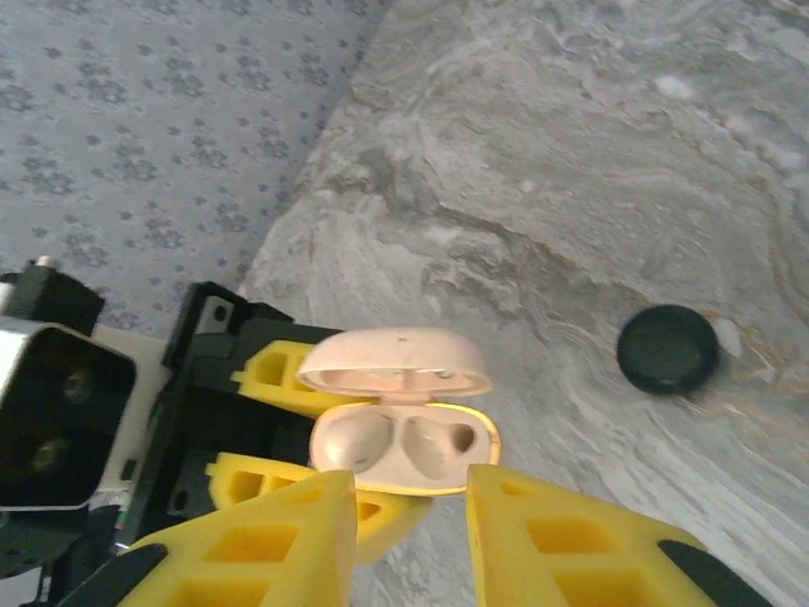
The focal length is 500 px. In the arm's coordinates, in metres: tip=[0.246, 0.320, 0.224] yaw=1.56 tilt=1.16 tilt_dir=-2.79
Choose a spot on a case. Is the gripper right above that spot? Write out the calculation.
Case: pixel (406, 443)
Spot straight below the gripper: (695, 564)
Error right in the image ≈ -0.013 m
Error up in the image ≈ 0.015 m
Image right, in the arm's axes = (cos(yaw), sin(yaw)) = (cos(1.56), sin(1.56)) = (0.011, 1.000)
Image up, in the arm's axes = (-sin(yaw), cos(yaw)) = (-1.000, 0.011)
Move = error right × image right + error up × image up = -0.013 × (0.011, 1.000) + 0.015 × (-1.000, 0.011) = (-0.015, -0.013) m
New position = tip + move = (0.246, 0.320) + (-0.015, -0.013) = (0.231, 0.307) m
Length of the move = √((-0.015)² + (-0.013)²) = 0.01985 m
Lined up (within 0.02 m)? 0.01985 < 0.02, so yes
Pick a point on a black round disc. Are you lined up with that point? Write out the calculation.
Black round disc: pixel (666, 344)
Spot straight below the gripper: (695, 564)
Error right in the image ≈ 0.021 m (measured parallel to the ground, though from here the point appears left of the landing spot)
Error up in the image ≈ 0.097 m
Image right, in the arm's axes = (cos(yaw), sin(yaw)) = (cos(1.56), sin(1.56)) = (0.011, 1.000)
Image up, in the arm's axes = (-sin(yaw), cos(yaw)) = (-1.000, 0.011)
Move = error right × image right + error up × image up = 0.021 × (0.011, 1.000) + 0.097 × (-1.000, 0.011) = (-0.097, 0.022) m
New position = tip + move = (0.246, 0.320) + (-0.097, 0.022) = (0.149, 0.342) m
Length of the move = √((-0.097)² + 0.022²) = 0.099 m
Lined up (within 0.02 m)? 0.099 ≥ 0.02, so no
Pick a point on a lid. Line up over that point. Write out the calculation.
Lid: pixel (422, 361)
Spot straight below the gripper: (695, 564)
Error right in the image ≈ 0.005 m (measured parallel to the ground, though from here the point appears left of the landing spot)
Error up in the image ≈ 0.025 m
Image right, in the arm's axes = (cos(yaw), sin(yaw)) = (cos(1.56), sin(1.56)) = (0.011, 1.000)
Image up, in the arm's axes = (-sin(yaw), cos(yaw)) = (-1.000, 0.011)
Move = error right × image right + error up × image up = 0.005 × (0.011, 1.000) + 0.025 × (-1.000, 0.011) = (-0.025, 0.005) m
New position = tip + move = (0.246, 0.320) + (-0.025, 0.005) = (0.221, 0.325) m
Length of the move = √((-0.025)² + 0.005²) = 0.025 m
Already lined up (within 0.02 m)? 0.025 ≥ 0.02, so no
